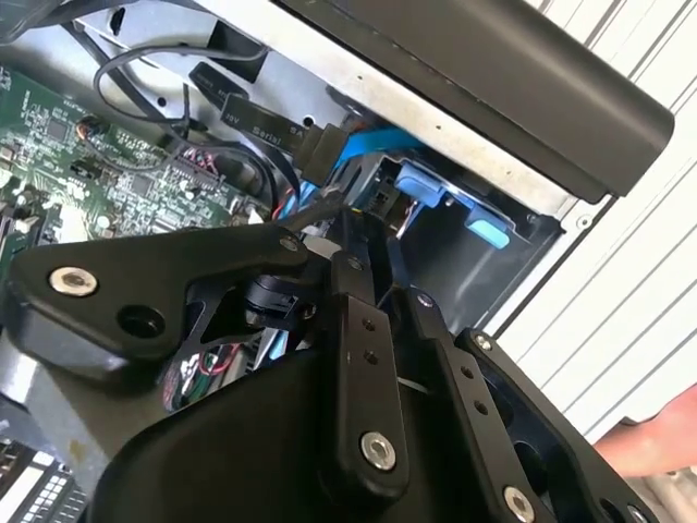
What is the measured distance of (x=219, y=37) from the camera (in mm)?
183

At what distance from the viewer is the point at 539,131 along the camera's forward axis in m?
0.132

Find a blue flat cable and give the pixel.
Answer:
(364, 146)

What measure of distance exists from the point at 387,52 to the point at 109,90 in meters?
0.231

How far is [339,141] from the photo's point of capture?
4.08 inches

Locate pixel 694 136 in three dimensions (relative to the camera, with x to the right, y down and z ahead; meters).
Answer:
(0.239, -0.085, 0.294)

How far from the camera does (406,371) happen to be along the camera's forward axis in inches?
4.19

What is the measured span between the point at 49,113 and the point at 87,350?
28.0 cm

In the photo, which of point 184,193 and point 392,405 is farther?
point 184,193

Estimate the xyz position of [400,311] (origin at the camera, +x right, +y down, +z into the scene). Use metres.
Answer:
(0.015, 0.015, 0.122)

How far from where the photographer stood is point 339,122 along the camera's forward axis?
19.9 cm

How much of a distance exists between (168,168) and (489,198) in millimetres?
218

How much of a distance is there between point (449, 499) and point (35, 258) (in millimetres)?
79

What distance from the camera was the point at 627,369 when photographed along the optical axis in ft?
1.261

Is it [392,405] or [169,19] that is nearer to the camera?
[392,405]

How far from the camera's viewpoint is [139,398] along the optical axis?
68mm

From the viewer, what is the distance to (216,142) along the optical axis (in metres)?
0.277

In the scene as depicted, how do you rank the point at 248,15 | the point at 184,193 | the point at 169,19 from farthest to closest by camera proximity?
the point at 184,193, the point at 169,19, the point at 248,15
